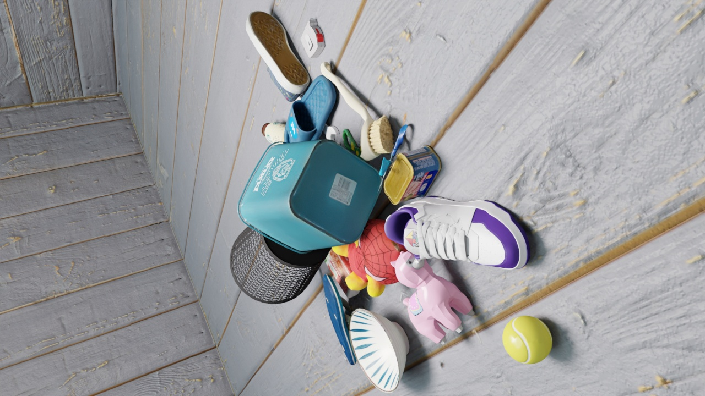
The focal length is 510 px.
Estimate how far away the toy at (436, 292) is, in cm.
85.0
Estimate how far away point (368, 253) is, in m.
0.916
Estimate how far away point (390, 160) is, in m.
0.855
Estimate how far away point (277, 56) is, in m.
1.107
